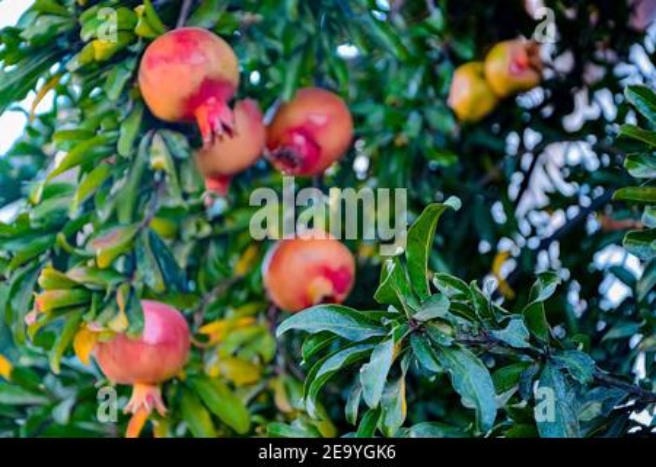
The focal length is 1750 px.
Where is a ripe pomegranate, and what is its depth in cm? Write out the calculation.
Pixel: (146, 359)
Edge pixels: (126, 435), (166, 305)
Span in the image = √((166 - 126)² + (435 - 305)²) = 136 px
Physical span ≈ 10.8 cm
Depth = focal length × physical span / span in the image = 1750 × 10.8 / 136 = 139.0 cm
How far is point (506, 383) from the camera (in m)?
1.185
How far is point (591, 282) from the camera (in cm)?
158.0
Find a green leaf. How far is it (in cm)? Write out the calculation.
Pixel: (333, 323)
Edge pixels: (284, 320), (384, 329)
Span in the image = √((384 - 284)² + (329 - 320)²) = 100 px
Physical span ≈ 6.6 cm
Depth = focal length × physical span / span in the image = 1750 × 6.6 / 100 = 115.5 cm
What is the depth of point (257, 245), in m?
1.602
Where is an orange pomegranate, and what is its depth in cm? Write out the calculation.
Pixel: (191, 80)
Edge pixels: (161, 35), (229, 134)
Span in the image = √((229 - 161)² + (134 - 35)²) = 120 px
Physical span ≈ 9.2 cm
Depth = focal length × physical span / span in the image = 1750 × 9.2 / 120 = 134.2 cm
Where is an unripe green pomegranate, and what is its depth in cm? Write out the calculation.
Pixel: (471, 94)
Edge pixels: (467, 63), (474, 121)
Span in the image = √((474 - 467)² + (121 - 63)²) = 58 px
Physical span ≈ 5.6 cm
Depth = focal length × physical span / span in the image = 1750 × 5.6 / 58 = 169.0 cm
